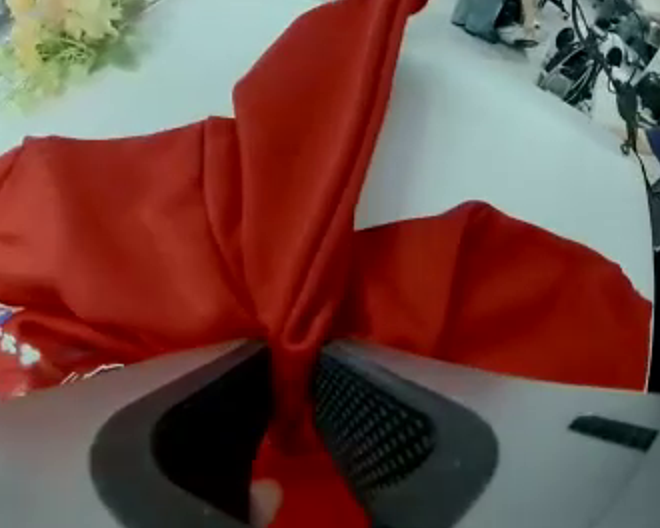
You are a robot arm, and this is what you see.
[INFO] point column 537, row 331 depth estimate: 15 centimeters.
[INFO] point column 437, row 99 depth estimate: 21 centimeters.
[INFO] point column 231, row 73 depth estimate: 20 centimeters.
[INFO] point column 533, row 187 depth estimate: 19 centimeters.
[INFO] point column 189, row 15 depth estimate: 23 centimeters.
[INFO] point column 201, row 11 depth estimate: 23 centimeters.
